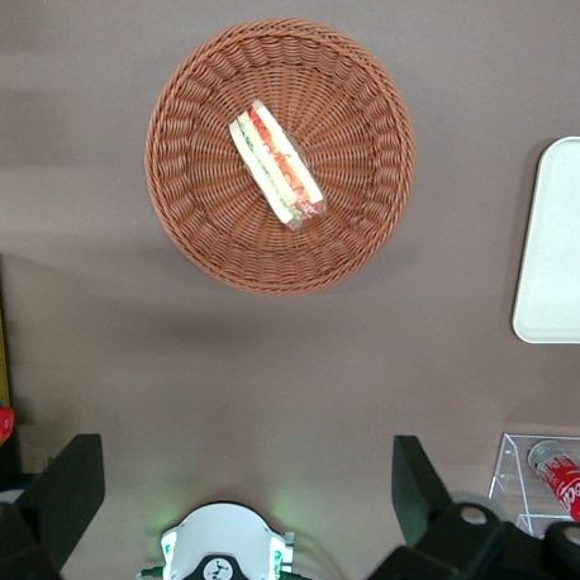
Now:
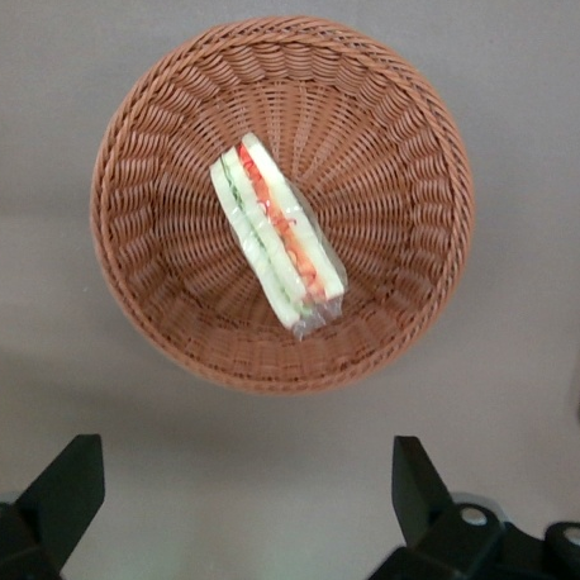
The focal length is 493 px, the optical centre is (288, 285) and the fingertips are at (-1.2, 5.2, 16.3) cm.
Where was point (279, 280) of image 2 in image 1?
[279, 193]
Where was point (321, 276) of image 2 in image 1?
[307, 188]
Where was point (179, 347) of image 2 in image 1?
[206, 258]
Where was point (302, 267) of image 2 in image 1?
[294, 184]
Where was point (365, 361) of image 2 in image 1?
[341, 268]
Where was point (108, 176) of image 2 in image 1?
[159, 129]
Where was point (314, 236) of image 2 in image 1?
[302, 164]
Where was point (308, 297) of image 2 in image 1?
[299, 203]
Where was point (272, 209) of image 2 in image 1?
[274, 148]
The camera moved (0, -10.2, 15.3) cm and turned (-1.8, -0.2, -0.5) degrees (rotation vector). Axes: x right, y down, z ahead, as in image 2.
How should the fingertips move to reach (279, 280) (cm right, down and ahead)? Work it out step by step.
Match in image 1: (279, 193)
Lens distortion: small
Without the rotation = (279, 193) rotated by (1.8, 0.2, 0.5) degrees = (282, 177)
Shift in y = 177 - 280 = -103 px
Pixels from centre = 177 - 285 = -108 px
Depth = (focal length · move down - pixels from centre · move ahead) / shift = (493 · (-10.2) - (-108) · 15.3) / (-103) = (-5028.6 - (-1652.4)) / (-103) = -3376.2 / (-103) = 32.8 cm
Right of the camera = (x - centre x) · depth / focal length = (279 - 288) · 32.8 / 493 = -0.6 cm
Down from the camera = (y - centre y) · depth / focal length = (280 - 285) · 32.8 / 493 = -0.3 cm
From the fingertips = (right, down, depth) - fingertips = (-0.6, -0.3, 32.8) - (-1.2, 5.2, 16.3) = (0.6, -5.5, 16.5) cm
Between the fingers? no
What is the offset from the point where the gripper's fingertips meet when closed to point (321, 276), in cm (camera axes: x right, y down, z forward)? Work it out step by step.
Match in image 1: (307, 188)
Lens distortion: small
Without the rotation = (307, 188) rotated by (1.8, 0.2, 0.5) degrees = (310, 172)
Shift in y = 172 - 276 = -104 px
Pixels from centre = 172 - 285 = -113 px
Depth = (focal length · move down - pixels from centre · move ahead) / shift = (493 · (-10.2) - (-113) · 15.3) / (-104) = (-5028.6 - (-1728.9)) / (-104) = -3299.7 / (-104) = 31.7 cm
Right of the camera = (x - centre x) · depth / focal length = (321 - 288) · 31.7 / 493 = 2.1 cm
Down from the camera = (y - centre y) · depth / focal length = (276 - 285) · 31.7 / 493 = -0.6 cm
From the fingertips = (right, down, depth) - fingertips = (2.1, -0.6, 31.7) - (-1.2, 5.2, 16.3) = (3.3, -5.8, 15.4) cm
Between the fingers? no
